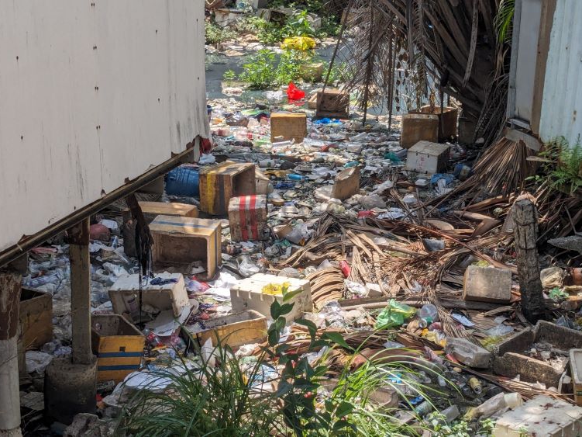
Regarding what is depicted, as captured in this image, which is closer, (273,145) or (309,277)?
(309,277)

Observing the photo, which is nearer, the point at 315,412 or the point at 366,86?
the point at 315,412

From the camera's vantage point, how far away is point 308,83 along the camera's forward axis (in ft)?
58.9

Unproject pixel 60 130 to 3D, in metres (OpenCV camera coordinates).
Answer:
(-1.21, -0.46, 4.03)

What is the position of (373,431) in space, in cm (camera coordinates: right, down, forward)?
(46, 118, 420)

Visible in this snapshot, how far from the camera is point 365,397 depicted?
436 centimetres

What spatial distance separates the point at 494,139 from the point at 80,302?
719 cm

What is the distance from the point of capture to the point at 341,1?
43.0ft

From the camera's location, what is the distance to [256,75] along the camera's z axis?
681 inches

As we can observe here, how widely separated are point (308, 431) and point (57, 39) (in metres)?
2.47

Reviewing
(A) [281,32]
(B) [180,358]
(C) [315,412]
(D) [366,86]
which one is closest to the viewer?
(C) [315,412]

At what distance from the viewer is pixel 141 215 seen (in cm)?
601

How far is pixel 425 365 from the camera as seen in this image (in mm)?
6018

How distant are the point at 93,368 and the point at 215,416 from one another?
178 centimetres

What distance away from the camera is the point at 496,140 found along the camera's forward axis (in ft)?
33.3

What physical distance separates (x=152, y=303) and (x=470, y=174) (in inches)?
224

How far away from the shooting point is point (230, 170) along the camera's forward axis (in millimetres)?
9967

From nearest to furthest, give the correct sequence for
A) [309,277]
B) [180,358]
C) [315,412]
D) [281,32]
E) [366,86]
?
1. [315,412]
2. [180,358]
3. [309,277]
4. [366,86]
5. [281,32]

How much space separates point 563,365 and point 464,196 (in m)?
4.27

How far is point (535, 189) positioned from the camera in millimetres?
8780

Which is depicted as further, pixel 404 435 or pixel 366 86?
pixel 366 86

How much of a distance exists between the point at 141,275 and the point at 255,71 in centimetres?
1122

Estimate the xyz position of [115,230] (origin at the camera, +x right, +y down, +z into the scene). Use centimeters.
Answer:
(-210, 15, 918)
